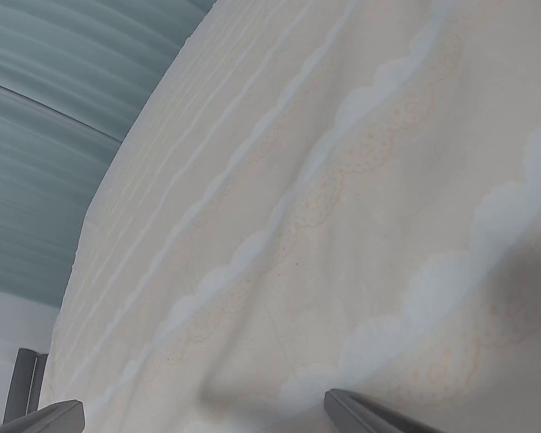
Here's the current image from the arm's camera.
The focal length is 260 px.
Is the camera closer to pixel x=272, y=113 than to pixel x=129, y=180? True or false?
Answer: True.
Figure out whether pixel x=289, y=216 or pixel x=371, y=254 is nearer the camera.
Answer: Pixel x=371, y=254.
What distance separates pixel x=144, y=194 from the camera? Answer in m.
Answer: ~0.345 m.
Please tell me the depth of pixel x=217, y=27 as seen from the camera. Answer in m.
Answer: ~0.535 m.
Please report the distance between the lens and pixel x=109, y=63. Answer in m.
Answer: ~1.072 m.
